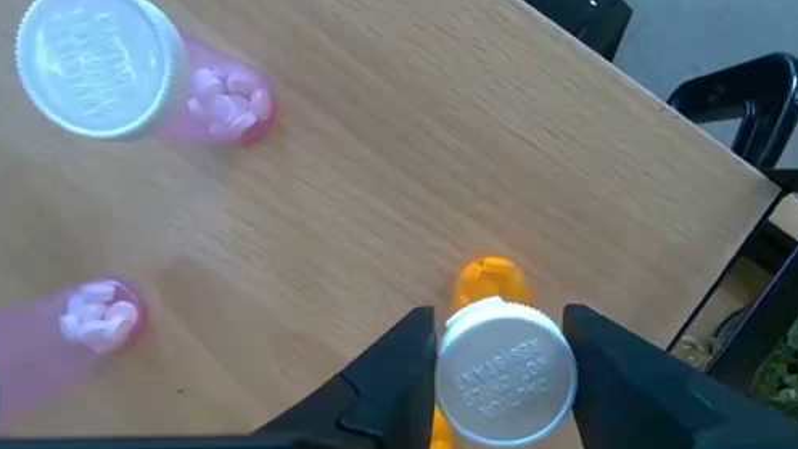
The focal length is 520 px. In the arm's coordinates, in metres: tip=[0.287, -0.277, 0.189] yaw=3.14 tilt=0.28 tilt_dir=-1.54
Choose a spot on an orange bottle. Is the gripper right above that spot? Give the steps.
Orange bottle: at (491, 277)
Where the gripper would land: (507, 326)
Gap right in the image: about -0.001 m
Gap up in the image: about 0.003 m
Image right, in the arm's axes = (cos(yaw), sin(yaw)) = (cos(3.14), sin(3.14)) = (-1.000, 0.002)
Image up, in the arm's axes = (-sin(yaw), cos(yaw)) = (-0.002, -1.000)
Move = gap right * image right + gap up * image up = -0.001 * (-1.000, 0.002) + 0.003 * (-0.002, -1.000) = (0.001, -0.003) m
Goal = tip + move = (0.287, -0.277) + (0.001, -0.003) = (0.288, -0.280) m
Length of the move = sqrt(0.001^2 + (-0.003)^2) = 0.003 m
Lined up (within 0.02 m)? 0.003 < 0.02, so yes
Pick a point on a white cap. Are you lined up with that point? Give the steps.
White cap: at (505, 362)
Where the gripper would land: (507, 326)
Gap right in the image: about -0.001 m
Gap up in the image: about -0.003 m
Image right, in the arm's axes = (cos(yaw), sin(yaw)) = (cos(3.14), sin(3.14)) = (-1.000, 0.002)
Image up, in the arm's axes = (-sin(yaw), cos(yaw)) = (-0.002, -1.000)
Move = gap right * image right + gap up * image up = -0.001 * (-1.000, 0.002) + (-0.003) * (-0.002, -1.000) = (0.001, 0.003) m
Goal = tip + move = (0.287, -0.277) + (0.001, 0.003) = (0.288, -0.274) m
Length of the move = sqrt(0.001^2 + 0.003^2) = 0.003 m
Lined up (within 0.02 m)? 0.003 < 0.02, so yes
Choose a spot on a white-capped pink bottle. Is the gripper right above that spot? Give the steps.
White-capped pink bottle: at (16, 351)
Where the gripper would land: (507, 326)
Gap right in the image: about -0.144 m
Gap up in the image: about -0.020 m
Image right, in the arm's axes = (cos(yaw), sin(yaw)) = (cos(3.14), sin(3.14)) = (-1.000, 0.002)
Image up, in the arm's axes = (-sin(yaw), cos(yaw)) = (-0.002, -1.000)
Move = gap right * image right + gap up * image up = -0.144 * (-1.000, 0.002) + (-0.020) * (-0.002, -1.000) = (0.144, 0.020) m
Goal = tip + move = (0.287, -0.277) + (0.144, 0.020) = (0.431, -0.257) m
Length of the move = sqrt(0.144^2 + 0.020^2) = 0.145 m
Lined up (within 0.02 m)? 0.145 >= 0.02, so no
